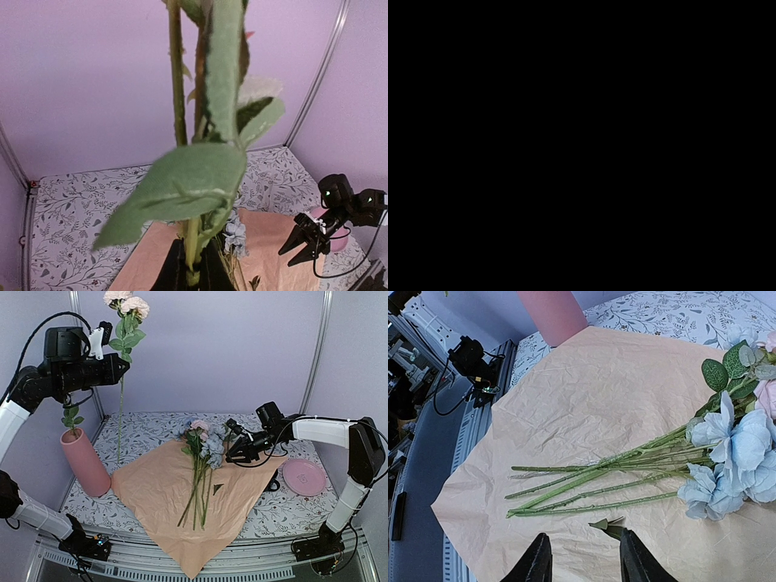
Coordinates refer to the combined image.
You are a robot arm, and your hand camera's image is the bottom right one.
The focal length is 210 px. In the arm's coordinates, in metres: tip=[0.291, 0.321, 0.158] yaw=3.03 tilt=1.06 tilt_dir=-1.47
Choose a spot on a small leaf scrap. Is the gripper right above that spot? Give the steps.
Small leaf scrap: pixel (606, 524)
Spot straight below the gripper: (632, 547)
Offset right in the image ≈ -0.022 m
Offset up in the image ≈ 0.028 m
Image right, in the arm's axes = (cos(yaw), sin(yaw)) = (cos(3.03), sin(3.03)) = (-0.994, 0.111)
Image up, in the arm's axes = (-sin(yaw), cos(yaw)) = (-0.111, -0.994)
Move = offset right × image right + offset up × image up = -0.022 × (-0.994, 0.111) + 0.028 × (-0.111, -0.994) = (0.019, -0.030) m
Target = tip + move = (0.291, 0.321) + (0.019, -0.030) = (0.310, 0.291) m
Distance to move = √(0.019² + (-0.030)²) = 0.036 m
Lined up (within 0.02 m)? 0.036 ≥ 0.02, so no
